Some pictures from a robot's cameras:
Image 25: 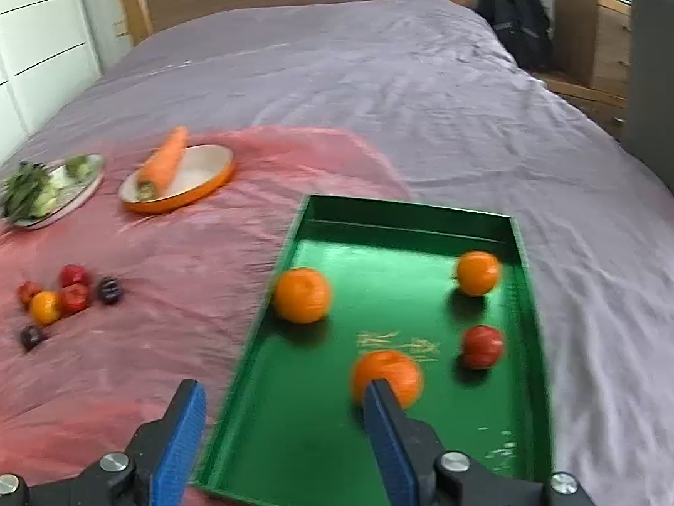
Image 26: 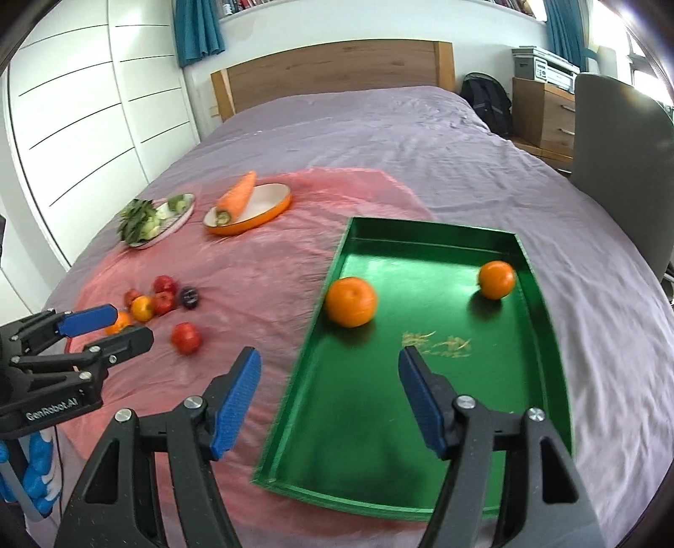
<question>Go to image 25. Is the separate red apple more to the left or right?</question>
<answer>right</answer>
